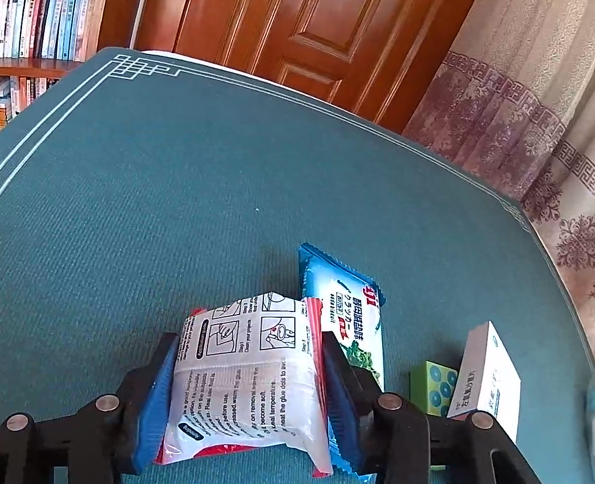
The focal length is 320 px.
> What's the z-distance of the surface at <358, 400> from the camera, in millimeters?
77mm
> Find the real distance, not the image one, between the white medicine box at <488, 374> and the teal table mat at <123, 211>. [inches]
9.0in
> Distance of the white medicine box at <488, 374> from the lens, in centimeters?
15.0cm
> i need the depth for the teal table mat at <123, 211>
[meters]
0.162m
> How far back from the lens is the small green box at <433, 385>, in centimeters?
15.5cm
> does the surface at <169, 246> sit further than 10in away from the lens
no
